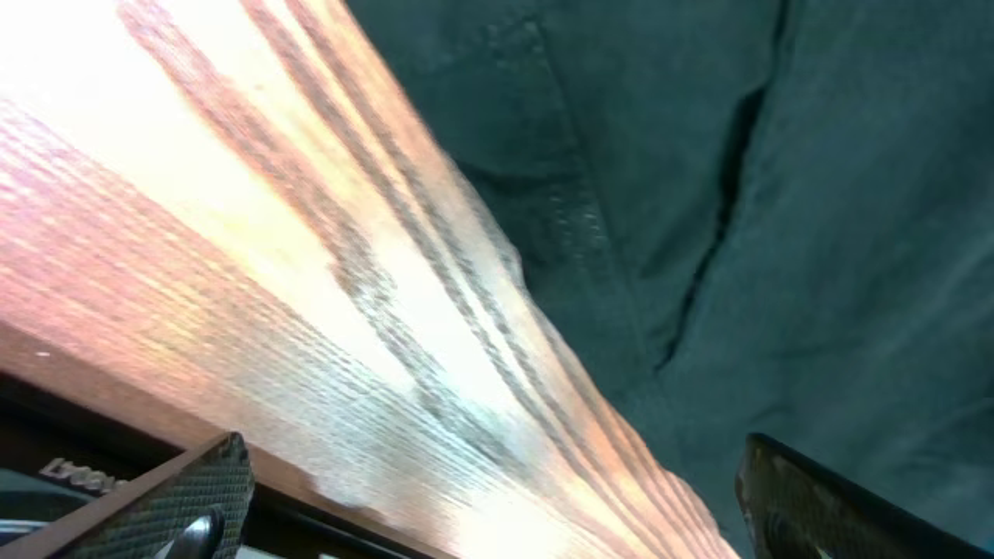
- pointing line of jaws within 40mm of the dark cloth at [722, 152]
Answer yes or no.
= no
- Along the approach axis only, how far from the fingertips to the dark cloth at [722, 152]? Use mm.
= 70
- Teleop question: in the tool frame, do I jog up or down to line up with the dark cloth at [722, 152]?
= up
